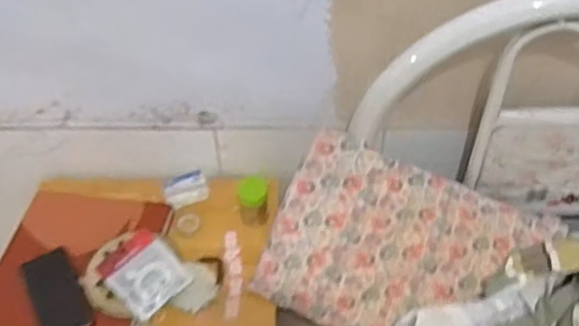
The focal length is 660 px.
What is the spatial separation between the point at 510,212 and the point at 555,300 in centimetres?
16.7

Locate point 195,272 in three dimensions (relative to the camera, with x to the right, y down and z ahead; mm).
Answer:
(-156, 183, 1109)

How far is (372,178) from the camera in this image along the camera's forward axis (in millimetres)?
1090

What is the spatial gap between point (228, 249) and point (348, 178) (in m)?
0.251

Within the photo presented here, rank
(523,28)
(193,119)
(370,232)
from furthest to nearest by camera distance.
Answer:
1. (193,119)
2. (370,232)
3. (523,28)

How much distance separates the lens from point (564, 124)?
3.558 feet

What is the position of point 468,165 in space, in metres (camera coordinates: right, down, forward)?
(0.326, 0.004, 1.181)

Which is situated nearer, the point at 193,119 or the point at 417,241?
the point at 417,241

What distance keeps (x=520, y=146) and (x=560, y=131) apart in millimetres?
70

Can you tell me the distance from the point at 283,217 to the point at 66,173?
19.45 inches

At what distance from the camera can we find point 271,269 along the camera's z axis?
1088mm

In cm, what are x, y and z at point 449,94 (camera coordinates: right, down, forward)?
(27.8, -12.0, 112.7)

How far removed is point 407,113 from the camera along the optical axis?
1.164m

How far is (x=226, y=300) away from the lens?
1.106 m

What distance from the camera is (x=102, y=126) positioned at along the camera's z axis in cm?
118.5

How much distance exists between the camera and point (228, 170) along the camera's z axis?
1275 millimetres

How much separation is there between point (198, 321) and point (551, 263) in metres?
0.599

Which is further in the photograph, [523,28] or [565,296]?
[565,296]

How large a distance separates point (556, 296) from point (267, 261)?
1.658 ft

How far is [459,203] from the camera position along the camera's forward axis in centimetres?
111.8

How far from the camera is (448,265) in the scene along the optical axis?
1076 millimetres

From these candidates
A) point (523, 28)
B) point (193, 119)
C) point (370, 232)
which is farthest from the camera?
point (193, 119)
